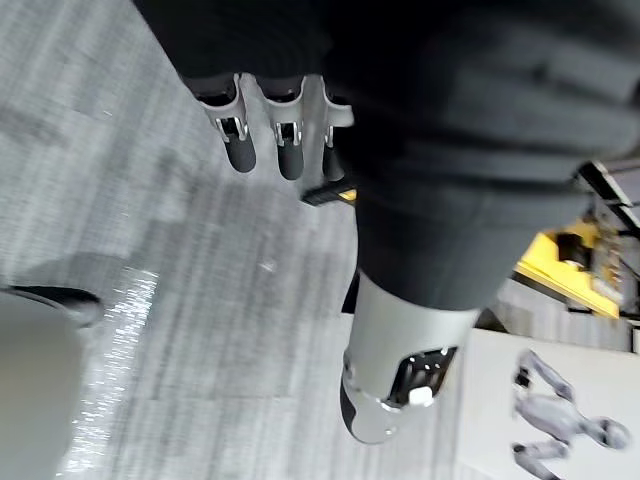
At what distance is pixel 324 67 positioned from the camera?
6.9 cm

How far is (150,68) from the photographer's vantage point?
556 mm

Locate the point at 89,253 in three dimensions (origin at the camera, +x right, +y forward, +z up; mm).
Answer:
(-392, 492, -10)

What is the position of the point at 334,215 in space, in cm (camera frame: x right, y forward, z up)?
(1.4, 78.1, 8.3)

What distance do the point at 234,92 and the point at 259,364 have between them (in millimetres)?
623

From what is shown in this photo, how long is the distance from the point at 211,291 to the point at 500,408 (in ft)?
3.13

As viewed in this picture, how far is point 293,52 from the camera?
0.07 metres

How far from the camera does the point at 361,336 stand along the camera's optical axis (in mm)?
101

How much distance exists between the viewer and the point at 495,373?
3.285ft

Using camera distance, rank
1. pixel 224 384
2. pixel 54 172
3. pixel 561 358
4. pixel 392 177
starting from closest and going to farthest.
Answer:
pixel 392 177, pixel 54 172, pixel 224 384, pixel 561 358

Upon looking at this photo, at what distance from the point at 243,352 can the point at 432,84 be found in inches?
25.79

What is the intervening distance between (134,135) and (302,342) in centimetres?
53.5

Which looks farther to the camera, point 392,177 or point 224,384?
point 224,384

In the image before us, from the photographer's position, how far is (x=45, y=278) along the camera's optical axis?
459mm

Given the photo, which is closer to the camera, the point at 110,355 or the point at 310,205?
the point at 110,355

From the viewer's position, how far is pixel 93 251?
0.49 metres

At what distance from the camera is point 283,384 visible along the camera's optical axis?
673 mm

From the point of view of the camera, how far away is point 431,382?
10.2 cm

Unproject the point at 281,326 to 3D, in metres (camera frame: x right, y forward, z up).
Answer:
(-0.108, 0.676, -0.177)

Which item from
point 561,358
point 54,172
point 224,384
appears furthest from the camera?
point 561,358

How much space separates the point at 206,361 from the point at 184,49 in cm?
61.1

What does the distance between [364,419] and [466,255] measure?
0.276ft

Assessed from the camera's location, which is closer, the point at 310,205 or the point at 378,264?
the point at 378,264
